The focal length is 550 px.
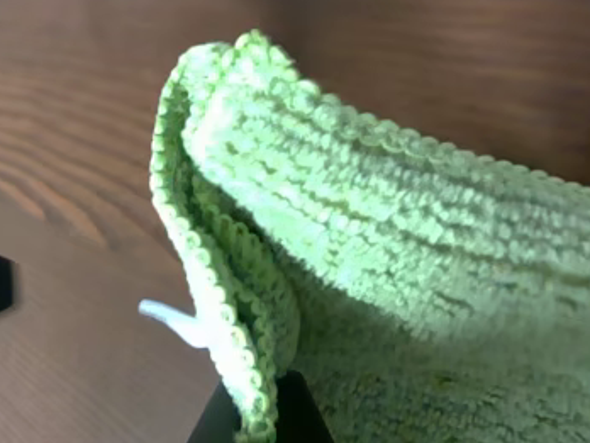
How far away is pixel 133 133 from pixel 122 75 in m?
0.04

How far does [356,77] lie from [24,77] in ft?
0.79

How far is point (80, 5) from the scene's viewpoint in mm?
320

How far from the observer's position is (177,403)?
23.6cm

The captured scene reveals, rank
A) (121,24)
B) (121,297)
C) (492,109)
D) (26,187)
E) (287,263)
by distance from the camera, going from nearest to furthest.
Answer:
(287,263), (492,109), (121,297), (121,24), (26,187)

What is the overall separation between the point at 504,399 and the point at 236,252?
0.06 metres

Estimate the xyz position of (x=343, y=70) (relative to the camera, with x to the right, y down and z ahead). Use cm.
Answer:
(1.9, -5.9, 21.7)

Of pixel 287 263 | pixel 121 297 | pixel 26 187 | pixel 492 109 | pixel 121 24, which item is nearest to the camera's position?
pixel 287 263

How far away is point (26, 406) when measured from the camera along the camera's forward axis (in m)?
0.29

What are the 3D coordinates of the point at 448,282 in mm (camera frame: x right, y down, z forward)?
(27, 11, 100)

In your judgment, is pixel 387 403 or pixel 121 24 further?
pixel 121 24

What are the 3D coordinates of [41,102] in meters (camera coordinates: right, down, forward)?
(-0.156, -0.073, 0.327)

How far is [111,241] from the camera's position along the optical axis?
274 mm

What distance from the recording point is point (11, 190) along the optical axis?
33.1 centimetres

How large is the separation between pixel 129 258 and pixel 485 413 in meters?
0.20

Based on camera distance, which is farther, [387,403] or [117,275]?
[117,275]

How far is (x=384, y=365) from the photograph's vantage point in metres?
0.11

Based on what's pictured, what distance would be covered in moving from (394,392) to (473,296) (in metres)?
0.03

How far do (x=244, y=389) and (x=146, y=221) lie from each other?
0.20 meters

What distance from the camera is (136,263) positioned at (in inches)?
10.30

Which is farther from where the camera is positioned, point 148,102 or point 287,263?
point 148,102

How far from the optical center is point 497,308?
0.10 metres

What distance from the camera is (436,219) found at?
3.77 inches
